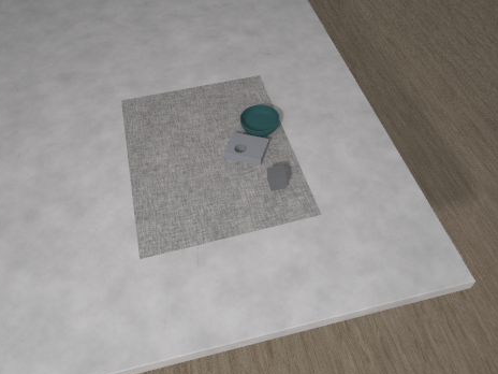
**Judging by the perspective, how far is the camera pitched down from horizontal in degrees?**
51°

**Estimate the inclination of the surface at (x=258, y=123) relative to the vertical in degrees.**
90°

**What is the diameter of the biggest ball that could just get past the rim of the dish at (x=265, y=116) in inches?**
3.3 inches

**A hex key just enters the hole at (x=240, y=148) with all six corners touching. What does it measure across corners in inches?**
1.0 inches

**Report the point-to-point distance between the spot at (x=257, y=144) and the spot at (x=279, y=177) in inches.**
4.6 inches

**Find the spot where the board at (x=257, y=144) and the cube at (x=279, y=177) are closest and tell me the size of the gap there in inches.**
1.5 inches

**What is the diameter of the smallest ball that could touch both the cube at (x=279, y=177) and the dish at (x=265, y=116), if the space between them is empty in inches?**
4.3 inches

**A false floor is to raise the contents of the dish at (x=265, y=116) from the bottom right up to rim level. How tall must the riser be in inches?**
0.8 inches

